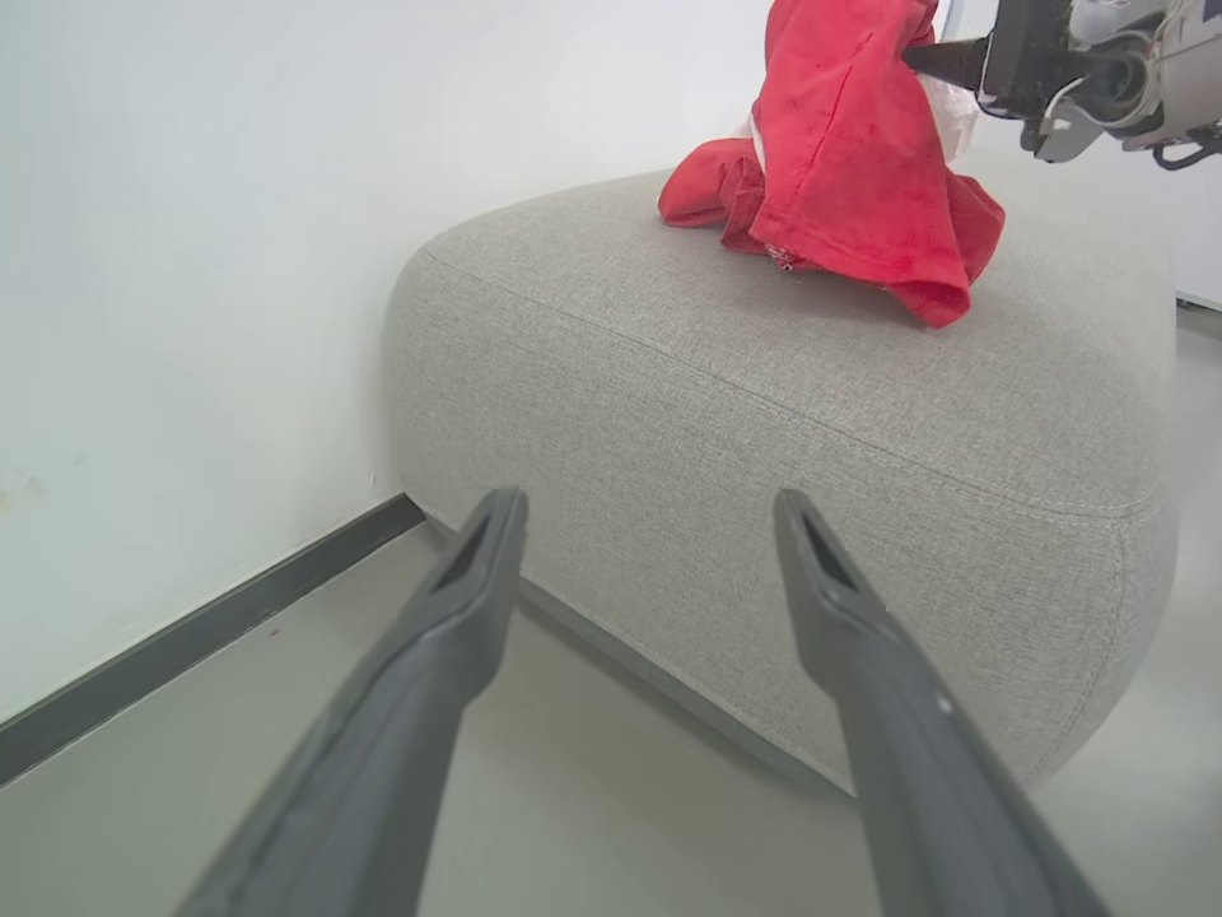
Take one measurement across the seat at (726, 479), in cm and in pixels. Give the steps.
Physical size ≈ 54.6 cm
Opposite edges: (398, 481), (1170, 478)
Apparent size = √((1170 − 398)² + (481 − 478)²) = 772 px
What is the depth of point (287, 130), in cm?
41.8
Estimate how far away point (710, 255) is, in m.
0.427
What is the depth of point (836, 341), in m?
0.361
